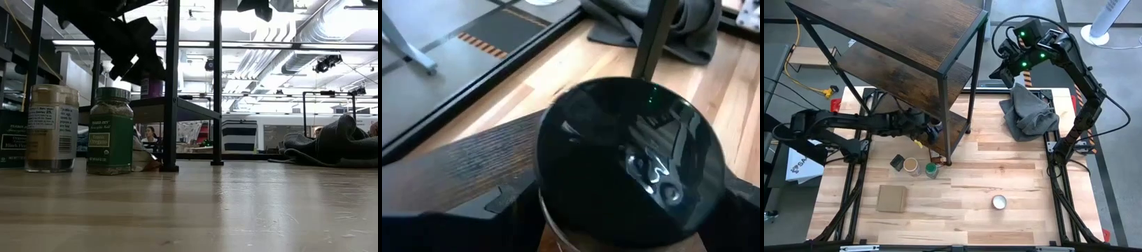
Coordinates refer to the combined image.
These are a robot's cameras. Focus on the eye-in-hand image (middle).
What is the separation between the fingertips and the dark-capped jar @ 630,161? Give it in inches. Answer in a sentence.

Measured at the fingertips, my distance to the dark-capped jar @ 630,161 is 1.4in.

